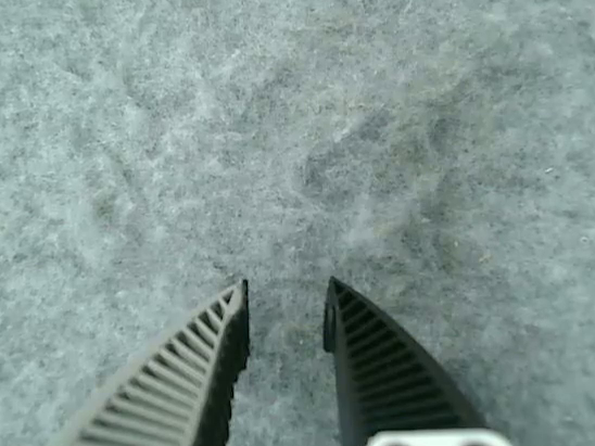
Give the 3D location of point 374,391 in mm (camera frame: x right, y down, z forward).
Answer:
(15, 33, 96)

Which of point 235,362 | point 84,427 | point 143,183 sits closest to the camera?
point 84,427

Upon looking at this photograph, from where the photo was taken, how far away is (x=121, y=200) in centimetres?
15.4

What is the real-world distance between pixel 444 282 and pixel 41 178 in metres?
0.129

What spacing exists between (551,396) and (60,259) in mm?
148

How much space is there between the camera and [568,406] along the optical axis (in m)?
0.132

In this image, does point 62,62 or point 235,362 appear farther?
point 62,62

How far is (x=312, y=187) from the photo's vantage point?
15.2 cm

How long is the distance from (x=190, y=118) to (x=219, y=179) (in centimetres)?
2.3

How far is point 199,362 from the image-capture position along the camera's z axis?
10.2 cm

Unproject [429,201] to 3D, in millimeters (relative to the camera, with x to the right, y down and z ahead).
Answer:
(40, -7, 149)

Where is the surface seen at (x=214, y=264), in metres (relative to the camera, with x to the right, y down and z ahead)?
(-0.025, 0.012, 0.147)

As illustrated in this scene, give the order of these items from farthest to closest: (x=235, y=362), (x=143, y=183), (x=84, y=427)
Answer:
1. (x=143, y=183)
2. (x=235, y=362)
3. (x=84, y=427)

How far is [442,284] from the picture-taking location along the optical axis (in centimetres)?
14.2

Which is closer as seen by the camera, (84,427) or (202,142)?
(84,427)

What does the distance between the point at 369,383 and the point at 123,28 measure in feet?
0.466

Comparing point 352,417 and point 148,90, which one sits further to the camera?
point 148,90

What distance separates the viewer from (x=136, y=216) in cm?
15.2

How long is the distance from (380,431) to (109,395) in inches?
1.97

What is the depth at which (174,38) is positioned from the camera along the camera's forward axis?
0.168 m

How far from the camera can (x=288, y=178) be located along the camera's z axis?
0.502 feet

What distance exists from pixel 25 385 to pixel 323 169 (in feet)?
0.354

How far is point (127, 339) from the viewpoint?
0.143 meters
